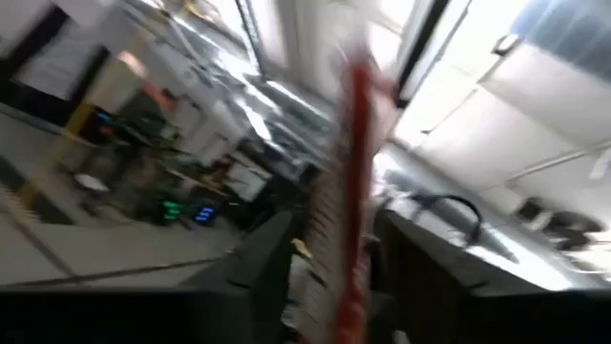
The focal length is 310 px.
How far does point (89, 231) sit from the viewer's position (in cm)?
291.9

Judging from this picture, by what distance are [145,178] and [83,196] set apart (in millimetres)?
844

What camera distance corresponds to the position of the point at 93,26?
4.19 metres

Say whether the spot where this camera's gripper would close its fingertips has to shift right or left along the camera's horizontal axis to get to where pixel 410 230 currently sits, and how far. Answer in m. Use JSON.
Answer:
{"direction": "right", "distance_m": 0.019}

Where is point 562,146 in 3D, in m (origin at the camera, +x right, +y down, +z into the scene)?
(2.028, -0.227, 2.436)

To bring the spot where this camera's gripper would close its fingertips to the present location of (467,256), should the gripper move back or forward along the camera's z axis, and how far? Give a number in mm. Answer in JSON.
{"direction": "back", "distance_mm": 38}

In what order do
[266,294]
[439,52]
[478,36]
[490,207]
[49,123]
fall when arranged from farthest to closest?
[49,123]
[490,207]
[478,36]
[439,52]
[266,294]

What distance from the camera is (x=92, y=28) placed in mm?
4208

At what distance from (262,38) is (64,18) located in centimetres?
273.5

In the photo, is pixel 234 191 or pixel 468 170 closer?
pixel 468 170

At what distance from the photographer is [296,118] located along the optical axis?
477.7 cm

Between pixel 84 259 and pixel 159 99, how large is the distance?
2795mm

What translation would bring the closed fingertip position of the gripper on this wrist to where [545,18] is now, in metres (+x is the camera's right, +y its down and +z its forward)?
(0.968, -0.663, 1.151)

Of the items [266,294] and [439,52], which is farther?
[439,52]

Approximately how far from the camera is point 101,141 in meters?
4.03

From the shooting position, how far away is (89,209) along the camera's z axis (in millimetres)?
3300

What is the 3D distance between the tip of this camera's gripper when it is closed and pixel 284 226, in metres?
0.02

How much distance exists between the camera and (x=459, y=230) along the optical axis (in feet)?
13.52

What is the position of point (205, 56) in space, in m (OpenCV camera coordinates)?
(-1.550, -1.790, 4.664)

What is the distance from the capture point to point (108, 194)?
384.5 centimetres

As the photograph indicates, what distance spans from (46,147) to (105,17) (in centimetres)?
193.9

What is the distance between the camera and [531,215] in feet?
10.94

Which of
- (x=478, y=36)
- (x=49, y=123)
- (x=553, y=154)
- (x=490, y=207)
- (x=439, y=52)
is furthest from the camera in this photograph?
(x=49, y=123)

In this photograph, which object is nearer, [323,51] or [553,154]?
[553,154]

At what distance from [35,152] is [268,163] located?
2.99m

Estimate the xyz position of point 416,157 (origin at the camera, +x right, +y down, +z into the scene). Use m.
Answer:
(1.331, -0.220, 3.787)

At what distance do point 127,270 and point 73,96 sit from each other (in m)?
2.84
